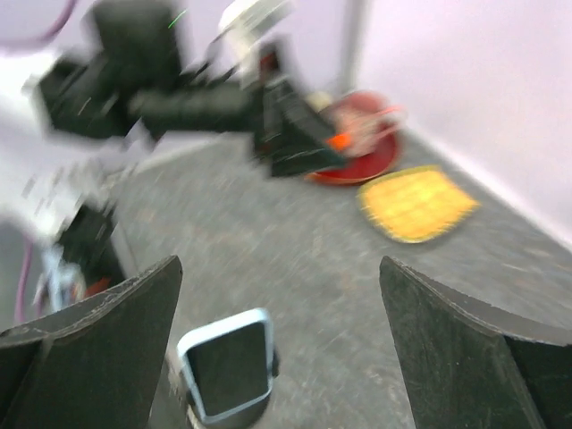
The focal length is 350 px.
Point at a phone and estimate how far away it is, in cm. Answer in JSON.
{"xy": [225, 355], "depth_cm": 28.5}
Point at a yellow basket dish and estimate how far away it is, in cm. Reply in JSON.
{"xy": [416, 203], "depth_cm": 69.9}
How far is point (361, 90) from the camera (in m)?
1.012
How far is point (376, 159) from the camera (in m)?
0.788
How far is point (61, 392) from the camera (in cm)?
7.0
